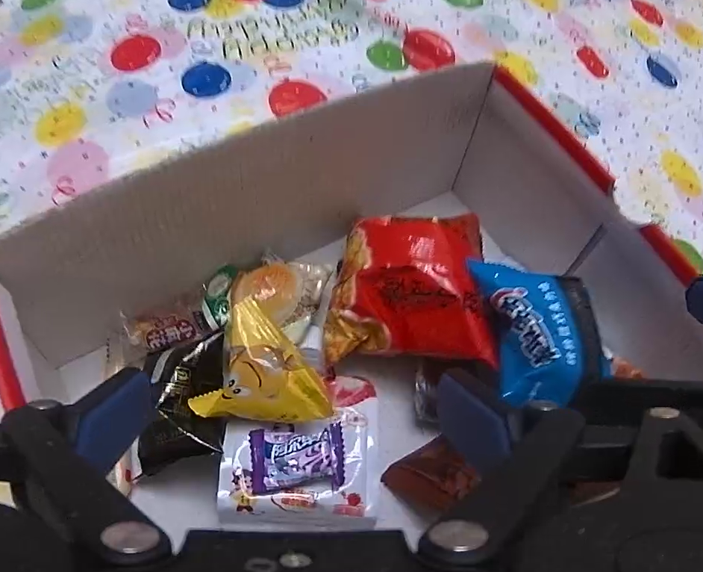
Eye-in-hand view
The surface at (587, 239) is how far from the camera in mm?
~273 mm
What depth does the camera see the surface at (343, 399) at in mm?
~256 mm
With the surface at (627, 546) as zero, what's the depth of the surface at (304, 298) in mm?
~219 mm
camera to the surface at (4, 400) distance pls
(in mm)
~153 mm
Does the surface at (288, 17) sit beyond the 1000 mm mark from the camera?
no
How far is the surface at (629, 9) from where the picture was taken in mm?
~540 mm
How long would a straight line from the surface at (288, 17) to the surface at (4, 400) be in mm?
~403 mm
